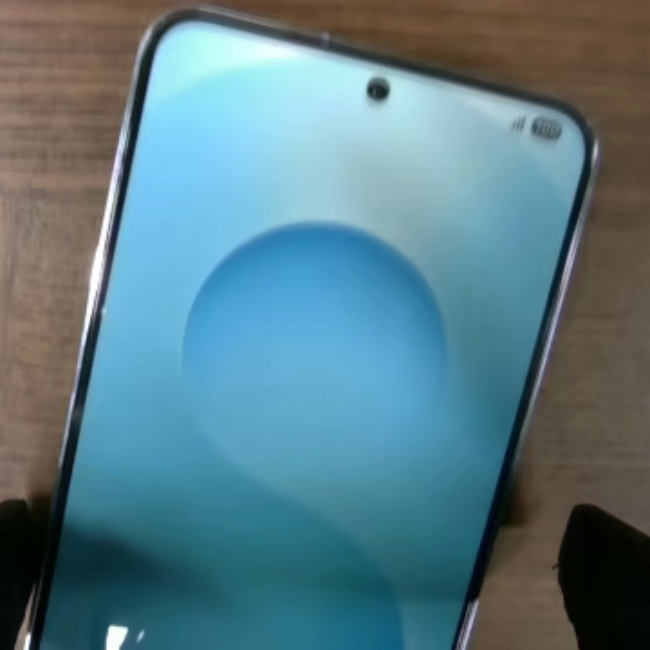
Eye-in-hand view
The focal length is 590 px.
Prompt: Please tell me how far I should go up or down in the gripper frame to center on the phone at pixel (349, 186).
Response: 52 millimetres up

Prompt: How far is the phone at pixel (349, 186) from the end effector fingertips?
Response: approximately 56 millimetres

